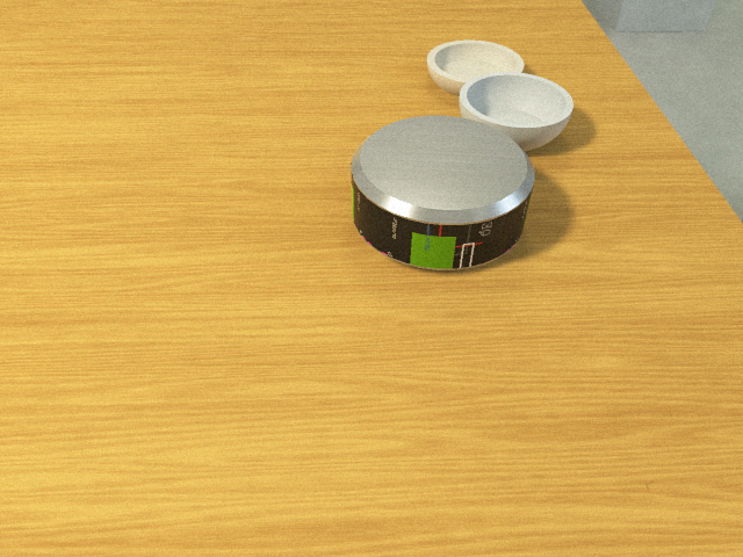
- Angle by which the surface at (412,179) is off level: 0 deg
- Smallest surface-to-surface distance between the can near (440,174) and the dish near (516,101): 0.019 meters
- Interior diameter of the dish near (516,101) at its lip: 0.056 meters
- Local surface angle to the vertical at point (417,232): 0 deg
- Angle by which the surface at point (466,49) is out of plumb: 19 deg
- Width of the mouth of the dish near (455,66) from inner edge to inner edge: 0.053 meters
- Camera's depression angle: 44 deg
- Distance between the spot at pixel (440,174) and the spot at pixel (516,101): 0.132 meters
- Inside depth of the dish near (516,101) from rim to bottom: 0.019 meters
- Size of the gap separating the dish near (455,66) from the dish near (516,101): 0.005 meters
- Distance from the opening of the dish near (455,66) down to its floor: 0.010 meters
